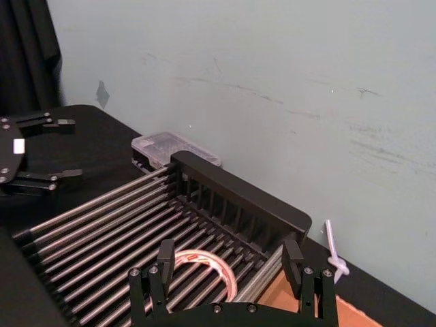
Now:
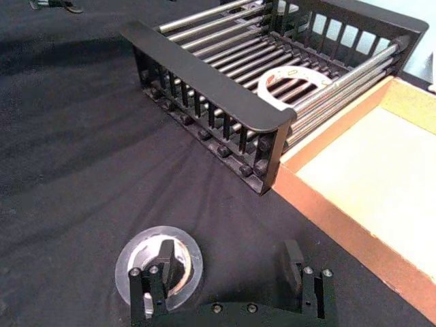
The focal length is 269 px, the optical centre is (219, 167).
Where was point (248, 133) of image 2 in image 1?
out of view
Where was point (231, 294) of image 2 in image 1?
out of view
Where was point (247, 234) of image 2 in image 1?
out of view
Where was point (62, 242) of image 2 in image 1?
out of view
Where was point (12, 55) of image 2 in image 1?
out of view
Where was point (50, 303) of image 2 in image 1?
out of view
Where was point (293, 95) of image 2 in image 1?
[192, 288]
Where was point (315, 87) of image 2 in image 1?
[219, 270]
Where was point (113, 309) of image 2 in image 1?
out of view
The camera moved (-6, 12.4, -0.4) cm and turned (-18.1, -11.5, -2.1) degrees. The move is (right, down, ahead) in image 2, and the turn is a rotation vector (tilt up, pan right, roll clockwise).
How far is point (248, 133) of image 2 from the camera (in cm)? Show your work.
In image 1: out of view, so can't triangulate
Depth by eye ~ 29.2 cm
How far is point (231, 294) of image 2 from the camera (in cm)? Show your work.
In image 1: out of view, so can't triangulate
Depth by eye ~ 19.3 cm
